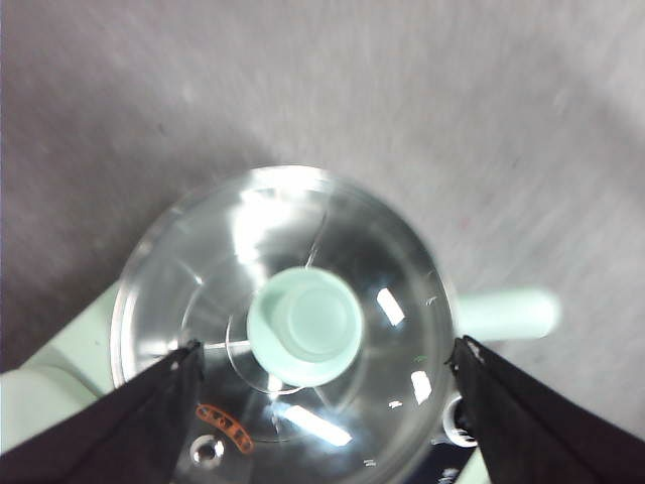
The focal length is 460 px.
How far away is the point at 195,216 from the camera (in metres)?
0.213

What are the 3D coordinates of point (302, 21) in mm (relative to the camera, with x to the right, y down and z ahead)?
(-25, -207, 430)

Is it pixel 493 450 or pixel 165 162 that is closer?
pixel 493 450

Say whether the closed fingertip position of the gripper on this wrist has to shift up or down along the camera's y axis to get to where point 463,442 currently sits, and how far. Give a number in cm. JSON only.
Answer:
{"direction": "down", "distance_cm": 9.5}

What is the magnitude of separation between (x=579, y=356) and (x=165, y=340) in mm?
356

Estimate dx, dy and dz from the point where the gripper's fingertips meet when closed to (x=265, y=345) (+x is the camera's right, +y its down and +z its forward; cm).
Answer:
(-2.7, 1.1, 5.9)

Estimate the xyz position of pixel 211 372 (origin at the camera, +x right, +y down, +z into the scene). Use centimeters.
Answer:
(-5.7, 6.3, 22.2)

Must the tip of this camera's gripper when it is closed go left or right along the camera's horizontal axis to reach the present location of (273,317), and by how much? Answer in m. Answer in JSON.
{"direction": "left", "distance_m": 0.022}

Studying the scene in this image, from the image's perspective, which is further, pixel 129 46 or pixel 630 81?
pixel 630 81

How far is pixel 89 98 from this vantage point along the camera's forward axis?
1.190 ft

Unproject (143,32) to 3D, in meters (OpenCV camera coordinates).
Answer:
(-0.158, -0.178, 0.389)

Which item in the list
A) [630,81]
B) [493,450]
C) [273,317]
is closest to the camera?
[493,450]

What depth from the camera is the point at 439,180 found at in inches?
16.44

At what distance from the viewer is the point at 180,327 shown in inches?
8.80

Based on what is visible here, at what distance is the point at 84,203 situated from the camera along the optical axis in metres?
0.341

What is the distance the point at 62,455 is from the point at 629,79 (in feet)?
2.017

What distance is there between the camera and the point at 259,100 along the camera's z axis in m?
0.397

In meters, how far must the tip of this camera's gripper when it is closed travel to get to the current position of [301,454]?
0.117

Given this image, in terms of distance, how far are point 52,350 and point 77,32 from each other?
0.264 m

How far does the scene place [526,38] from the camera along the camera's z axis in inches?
19.26

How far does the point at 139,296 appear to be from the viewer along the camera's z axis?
0.204m

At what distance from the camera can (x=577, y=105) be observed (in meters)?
0.481

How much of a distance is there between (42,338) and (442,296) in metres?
0.267

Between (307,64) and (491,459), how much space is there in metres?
0.385

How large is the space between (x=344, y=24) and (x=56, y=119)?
0.870 ft

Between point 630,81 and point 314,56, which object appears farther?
point 630,81

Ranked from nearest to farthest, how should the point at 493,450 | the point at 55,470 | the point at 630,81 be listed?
the point at 55,470 < the point at 493,450 < the point at 630,81
